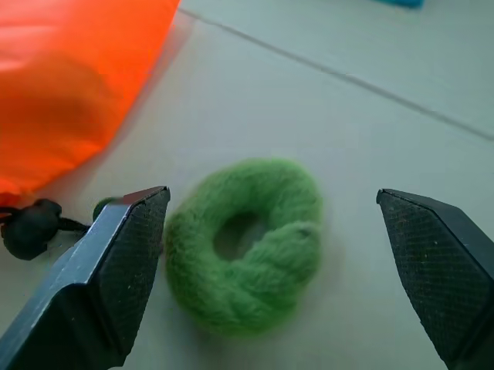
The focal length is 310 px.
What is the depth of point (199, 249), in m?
0.106
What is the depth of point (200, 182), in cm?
13.1
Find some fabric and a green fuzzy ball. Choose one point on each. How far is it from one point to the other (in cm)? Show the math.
Fabric: pixel (78, 58), depth ≈ 13.8 cm
Green fuzzy ball: pixel (239, 297), depth ≈ 9.6 cm
Difference across the image ≈ 11.9 cm
Depth difference = 13.8 − 9.6 = 4.2 cm
Total distance = √(difference across the image² + depth difference²) = √(11.9² + 4.2²) = 12.6 cm
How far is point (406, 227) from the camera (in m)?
0.085
